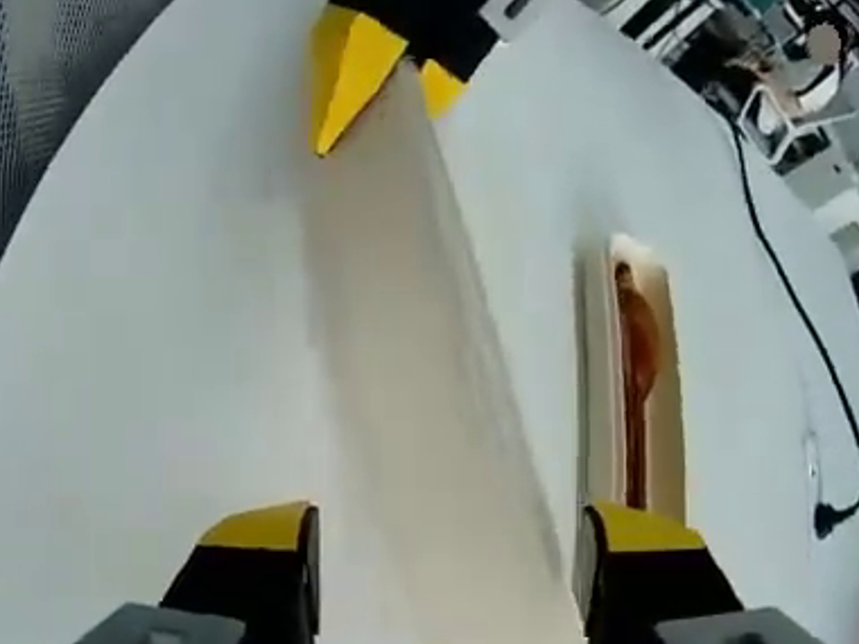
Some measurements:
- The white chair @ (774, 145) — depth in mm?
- 1935 mm
